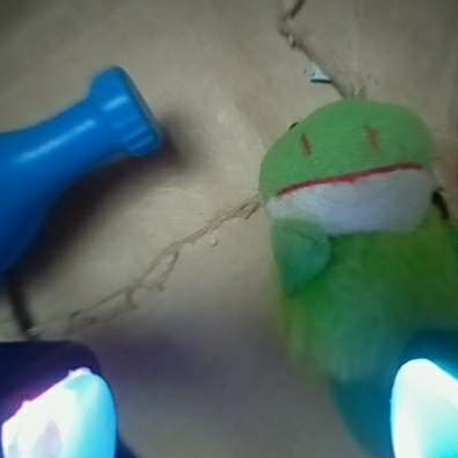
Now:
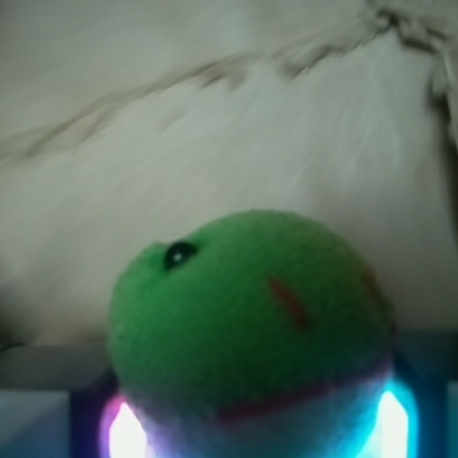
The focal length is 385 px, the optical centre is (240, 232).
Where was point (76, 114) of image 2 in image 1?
[142, 267]
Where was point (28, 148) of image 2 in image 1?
[109, 302]
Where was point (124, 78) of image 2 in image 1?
[174, 230]
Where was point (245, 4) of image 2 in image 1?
[258, 147]
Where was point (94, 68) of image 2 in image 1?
[148, 227]
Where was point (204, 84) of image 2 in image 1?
[239, 220]
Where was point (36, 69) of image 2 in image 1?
[100, 237]
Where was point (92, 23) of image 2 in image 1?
[137, 191]
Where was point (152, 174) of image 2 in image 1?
[215, 301]
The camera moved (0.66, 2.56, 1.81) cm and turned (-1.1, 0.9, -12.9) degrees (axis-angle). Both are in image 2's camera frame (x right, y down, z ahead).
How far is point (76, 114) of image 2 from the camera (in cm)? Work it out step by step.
Match in image 1: (142, 267)
Lens distortion: small
Without the rotation = (142, 267) rotated by (1.1, -0.9, 12.9) degrees = (131, 236)
Shift in y = 236 - 114 = 122 px
Pixels from centre = 236 - 232 = 4 px
Depth = (focal length × move down - pixels from centre × move ahead) / shift = (385 × 2.56 - 4 × 1.81) / 122 = (985.6 - 7.24) / 122 = 978.36 / 122 = 8.0 cm
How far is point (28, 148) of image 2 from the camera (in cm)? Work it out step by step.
Match in image 1: (109, 302)
Lens distortion: too large to triangulate
Estimated depth ≈ 7.8 cm
